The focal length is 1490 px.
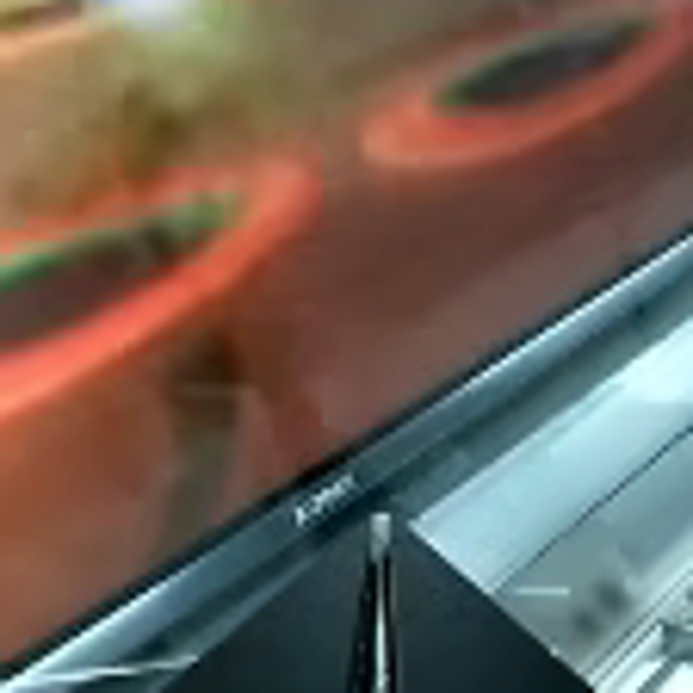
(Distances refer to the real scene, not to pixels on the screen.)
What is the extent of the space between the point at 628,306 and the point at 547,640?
0.141 metres

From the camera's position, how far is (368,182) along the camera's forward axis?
1.626 feet

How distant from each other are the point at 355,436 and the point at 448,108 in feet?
0.413

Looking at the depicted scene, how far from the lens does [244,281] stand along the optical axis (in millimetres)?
455

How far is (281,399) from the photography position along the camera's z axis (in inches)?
18.27

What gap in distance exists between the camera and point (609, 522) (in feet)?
1.882

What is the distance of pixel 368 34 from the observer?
0.499 m

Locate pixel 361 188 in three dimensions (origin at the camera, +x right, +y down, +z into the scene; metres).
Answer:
(0.005, -0.052, 0.494)

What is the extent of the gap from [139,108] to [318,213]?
7.5cm

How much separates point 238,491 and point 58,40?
0.464ft

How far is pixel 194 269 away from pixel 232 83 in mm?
60

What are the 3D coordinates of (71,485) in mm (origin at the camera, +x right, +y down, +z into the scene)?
(-75, 38, 408)

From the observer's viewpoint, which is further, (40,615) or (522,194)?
(522,194)

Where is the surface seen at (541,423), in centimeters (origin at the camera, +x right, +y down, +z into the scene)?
(7.2, 2.9, 55.2)

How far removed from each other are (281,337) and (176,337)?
0.042 meters

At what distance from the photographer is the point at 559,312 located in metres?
0.566

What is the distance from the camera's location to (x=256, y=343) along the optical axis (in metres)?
0.458

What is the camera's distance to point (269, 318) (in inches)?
18.19

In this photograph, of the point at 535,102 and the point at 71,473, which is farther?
the point at 535,102

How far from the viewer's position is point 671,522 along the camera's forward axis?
0.604 metres
